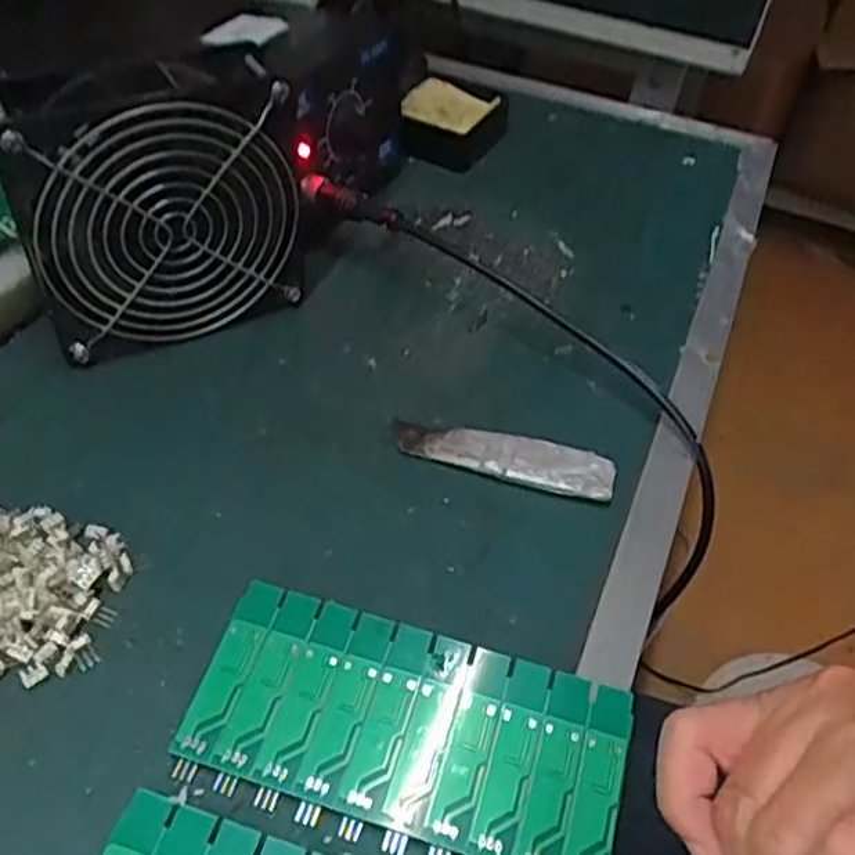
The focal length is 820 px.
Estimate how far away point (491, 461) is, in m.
0.35
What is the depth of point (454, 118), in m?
0.53
